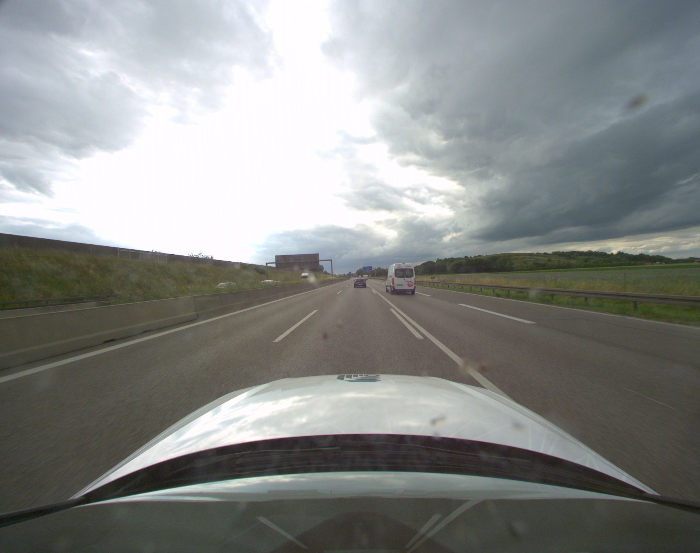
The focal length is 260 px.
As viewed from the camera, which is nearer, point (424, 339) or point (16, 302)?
point (424, 339)

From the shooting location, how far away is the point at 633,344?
5.42 m

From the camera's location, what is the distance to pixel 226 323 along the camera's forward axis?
902cm

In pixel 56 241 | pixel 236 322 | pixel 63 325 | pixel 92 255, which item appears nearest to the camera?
pixel 63 325

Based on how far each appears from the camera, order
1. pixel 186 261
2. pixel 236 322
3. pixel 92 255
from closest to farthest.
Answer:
pixel 236 322 → pixel 92 255 → pixel 186 261

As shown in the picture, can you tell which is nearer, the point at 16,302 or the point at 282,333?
the point at 282,333

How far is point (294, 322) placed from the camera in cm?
898

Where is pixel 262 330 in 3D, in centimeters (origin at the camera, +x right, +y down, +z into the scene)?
(-276, 162, 780)

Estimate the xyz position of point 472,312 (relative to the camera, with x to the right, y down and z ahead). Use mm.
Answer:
(4835, 1496, 10749)

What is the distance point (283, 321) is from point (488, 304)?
33.0 feet

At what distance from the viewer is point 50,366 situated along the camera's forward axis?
4.80 metres

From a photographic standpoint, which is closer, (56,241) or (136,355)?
(136,355)

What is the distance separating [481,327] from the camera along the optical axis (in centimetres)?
753

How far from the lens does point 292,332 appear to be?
729cm

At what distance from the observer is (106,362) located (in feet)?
16.4

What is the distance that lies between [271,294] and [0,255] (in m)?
31.4

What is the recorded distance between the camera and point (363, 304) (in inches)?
578

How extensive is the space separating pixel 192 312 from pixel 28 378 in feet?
19.5

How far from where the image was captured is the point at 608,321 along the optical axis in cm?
798

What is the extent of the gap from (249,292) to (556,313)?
14955 millimetres

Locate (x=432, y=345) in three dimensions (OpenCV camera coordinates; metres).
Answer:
(1.68, 1.49, 5.64)

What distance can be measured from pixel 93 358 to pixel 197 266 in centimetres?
6318

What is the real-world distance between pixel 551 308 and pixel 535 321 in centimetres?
412
